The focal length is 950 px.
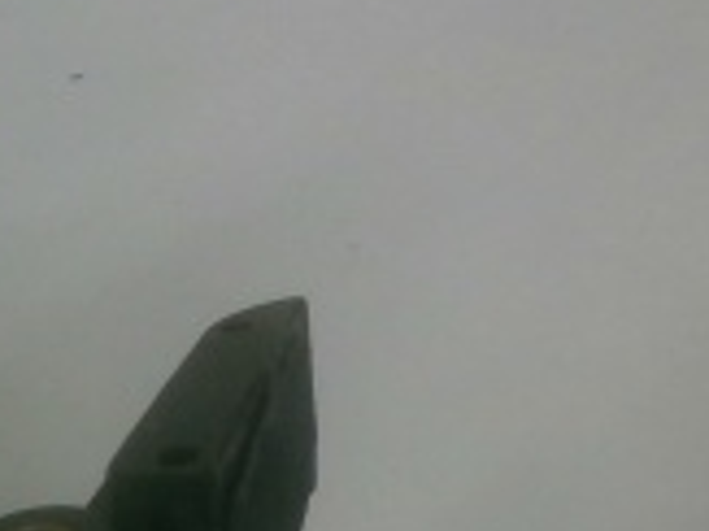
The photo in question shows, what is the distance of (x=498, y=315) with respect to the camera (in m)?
0.25

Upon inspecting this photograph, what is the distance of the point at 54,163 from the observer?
25.1 cm

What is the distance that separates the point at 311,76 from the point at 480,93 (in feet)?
0.17

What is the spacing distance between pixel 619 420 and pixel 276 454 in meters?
0.18

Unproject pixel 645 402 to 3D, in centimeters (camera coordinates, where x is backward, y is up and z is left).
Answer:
(-25.0, -3.7, -8.0)

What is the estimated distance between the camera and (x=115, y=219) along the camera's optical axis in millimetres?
247

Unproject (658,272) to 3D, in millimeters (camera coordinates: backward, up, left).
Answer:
(-271, -2, -90)

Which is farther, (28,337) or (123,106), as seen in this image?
(123,106)

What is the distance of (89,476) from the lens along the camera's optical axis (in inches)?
8.48

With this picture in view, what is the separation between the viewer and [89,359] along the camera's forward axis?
0.23m

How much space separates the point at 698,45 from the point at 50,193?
0.707ft

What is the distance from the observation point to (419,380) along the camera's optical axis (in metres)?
0.24

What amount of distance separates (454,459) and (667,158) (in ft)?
0.41

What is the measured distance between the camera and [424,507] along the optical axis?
0.23 metres

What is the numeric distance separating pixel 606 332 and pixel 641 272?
0.03 meters

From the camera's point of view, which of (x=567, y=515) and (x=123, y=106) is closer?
(x=567, y=515)

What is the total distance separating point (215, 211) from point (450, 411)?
0.08 metres

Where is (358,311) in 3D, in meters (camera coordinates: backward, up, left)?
(-0.247, -0.012, -0.002)

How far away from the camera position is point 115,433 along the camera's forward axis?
221 millimetres

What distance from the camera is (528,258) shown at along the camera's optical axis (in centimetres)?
26.5
